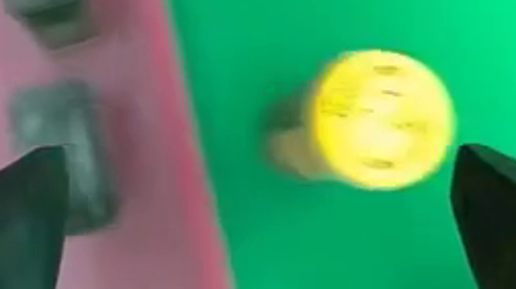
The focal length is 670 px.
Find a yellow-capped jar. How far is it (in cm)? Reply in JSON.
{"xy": [367, 119], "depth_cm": 24.0}
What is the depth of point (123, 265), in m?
0.323
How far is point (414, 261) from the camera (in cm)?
34.2
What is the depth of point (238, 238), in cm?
33.5
